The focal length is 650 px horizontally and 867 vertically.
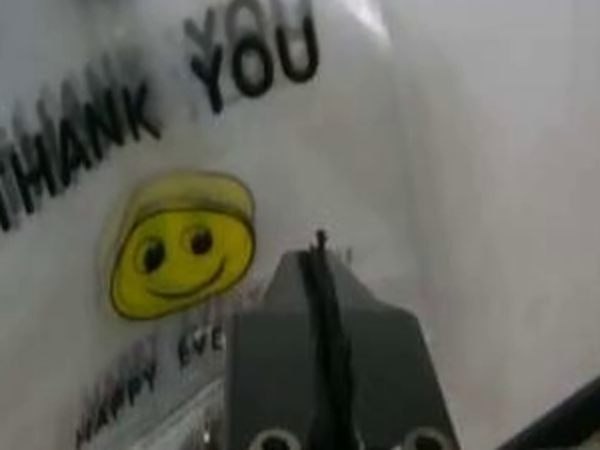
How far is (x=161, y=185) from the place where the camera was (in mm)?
432

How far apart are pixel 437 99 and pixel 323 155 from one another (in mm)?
150

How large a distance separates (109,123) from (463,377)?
0.391 m

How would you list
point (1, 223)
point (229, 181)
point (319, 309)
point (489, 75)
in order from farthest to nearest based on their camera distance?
point (489, 75), point (229, 181), point (1, 223), point (319, 309)

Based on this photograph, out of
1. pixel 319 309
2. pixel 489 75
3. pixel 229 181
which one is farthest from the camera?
pixel 489 75

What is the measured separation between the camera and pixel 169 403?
18.21 inches

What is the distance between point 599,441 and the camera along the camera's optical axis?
732mm

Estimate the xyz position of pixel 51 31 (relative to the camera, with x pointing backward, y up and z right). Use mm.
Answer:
(-376, 84, -145)

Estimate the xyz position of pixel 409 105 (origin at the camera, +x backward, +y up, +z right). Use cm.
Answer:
(-53.3, 7.0, 8.6)

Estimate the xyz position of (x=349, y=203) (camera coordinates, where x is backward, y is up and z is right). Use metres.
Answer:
(-0.451, 0.010, 0.033)

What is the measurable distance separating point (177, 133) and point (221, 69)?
0.139 feet

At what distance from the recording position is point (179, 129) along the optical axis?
423 millimetres

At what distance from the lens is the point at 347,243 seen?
461 millimetres

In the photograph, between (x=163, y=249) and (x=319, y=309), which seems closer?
(x=319, y=309)

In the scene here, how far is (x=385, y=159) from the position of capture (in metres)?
0.442

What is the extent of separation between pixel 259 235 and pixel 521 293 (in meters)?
0.312

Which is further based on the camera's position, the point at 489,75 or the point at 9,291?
the point at 489,75

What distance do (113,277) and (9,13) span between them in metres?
0.139

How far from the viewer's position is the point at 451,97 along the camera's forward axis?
550 millimetres

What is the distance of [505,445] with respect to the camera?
68.9 cm

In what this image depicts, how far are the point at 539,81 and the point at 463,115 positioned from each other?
0.080m

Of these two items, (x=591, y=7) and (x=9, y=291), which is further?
(x=591, y=7)

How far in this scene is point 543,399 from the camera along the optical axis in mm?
697
